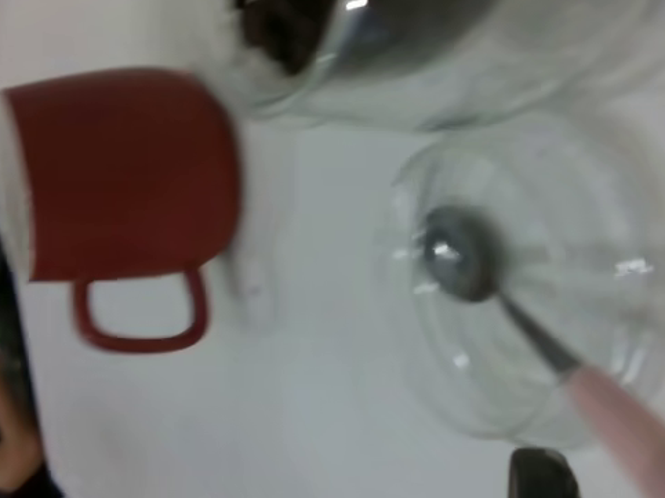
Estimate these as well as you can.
> The red cup less wide than 4.7cm?
No.
> Along the viewing direction, how far away is the red cup? (in centimeters) Tell me briefly.
Estimated at 33.2cm.
